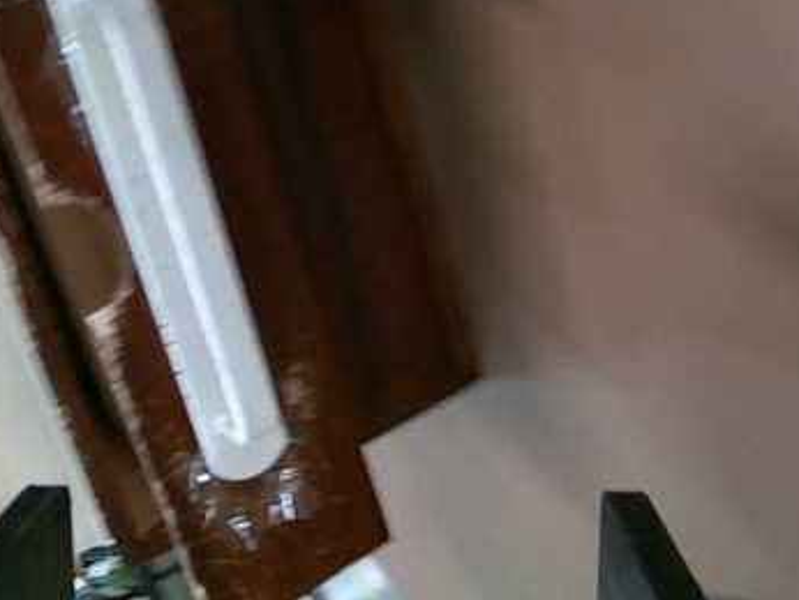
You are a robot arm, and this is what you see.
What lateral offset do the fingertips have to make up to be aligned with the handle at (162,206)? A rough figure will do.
left: 7 centimetres
